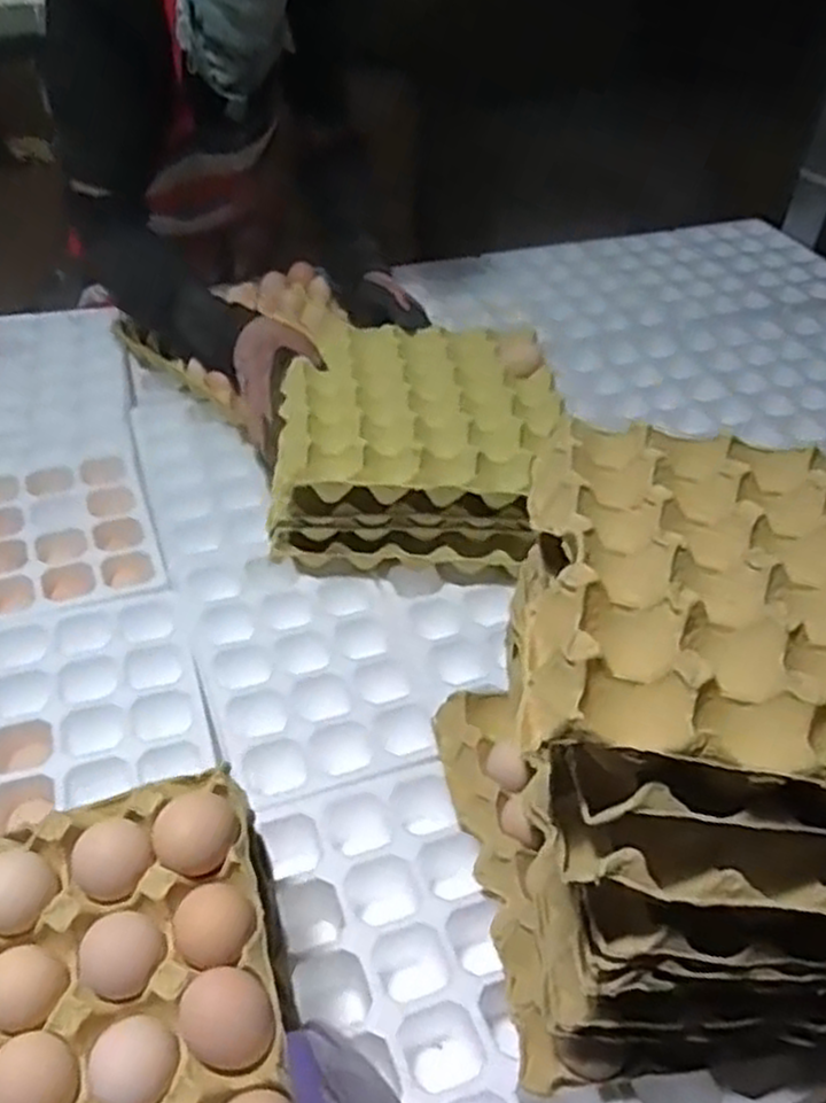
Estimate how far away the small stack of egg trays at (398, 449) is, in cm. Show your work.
Edge pixels: (273, 429), (556, 427)
Real span ≈ 29.1 cm
Span in pixels = √((556 − 273)² + (429 − 427)²) = 283 px
Focal length ≈ 860 px
Depth = focal length × real span ÷ span in pixels = 860 × 29.1 ÷ 283 = 88.4 cm
